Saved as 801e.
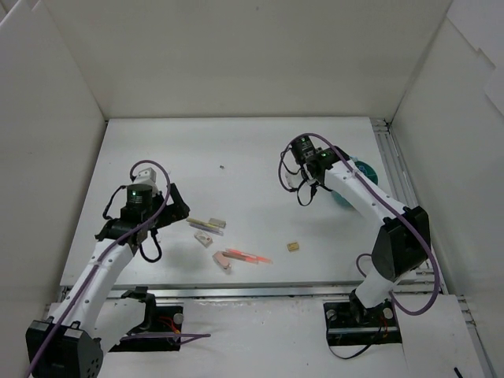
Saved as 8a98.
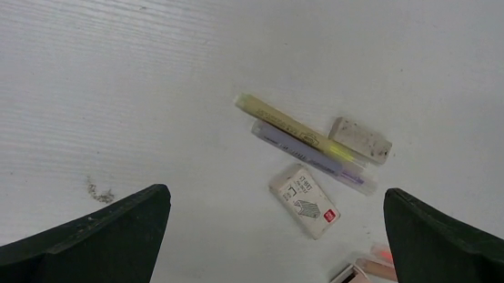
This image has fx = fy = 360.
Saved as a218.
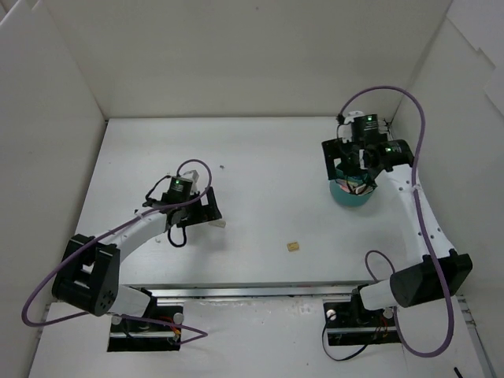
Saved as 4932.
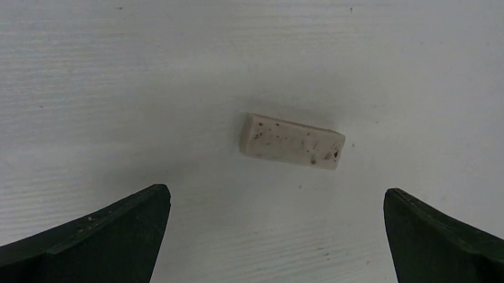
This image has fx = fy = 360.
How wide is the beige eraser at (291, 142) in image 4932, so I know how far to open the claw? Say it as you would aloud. Two centimetres
